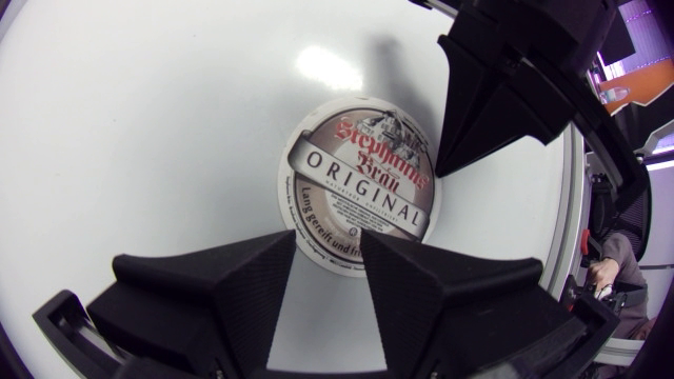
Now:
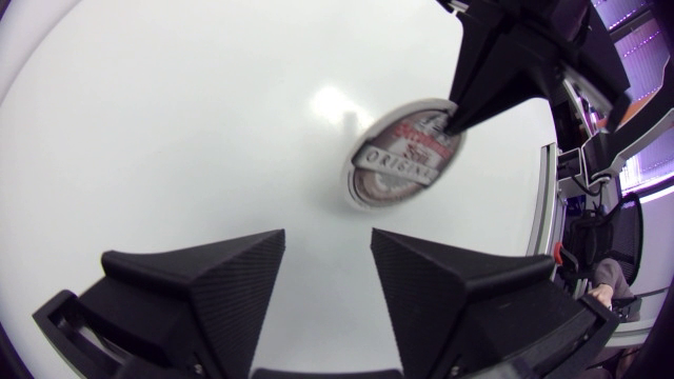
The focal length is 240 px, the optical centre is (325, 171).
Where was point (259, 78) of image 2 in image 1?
[157, 39]
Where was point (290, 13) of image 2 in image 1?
out of view
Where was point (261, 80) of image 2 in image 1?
[160, 42]
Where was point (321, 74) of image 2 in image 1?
[252, 13]
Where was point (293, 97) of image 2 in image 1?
[203, 56]
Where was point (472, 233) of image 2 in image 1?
[496, 236]
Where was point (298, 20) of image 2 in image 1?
out of view
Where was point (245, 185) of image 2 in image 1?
[139, 213]
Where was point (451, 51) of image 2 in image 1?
out of view
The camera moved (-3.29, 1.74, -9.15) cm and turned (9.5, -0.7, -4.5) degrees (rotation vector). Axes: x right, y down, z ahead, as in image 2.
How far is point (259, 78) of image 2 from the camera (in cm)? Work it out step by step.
Same point in image 1: (157, 39)
Lens distortion: too large to triangulate
Depth: about 20.7 cm
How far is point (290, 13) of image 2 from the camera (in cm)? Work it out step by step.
Same point in image 1: out of view, so can't triangulate
Depth: about 23.9 cm
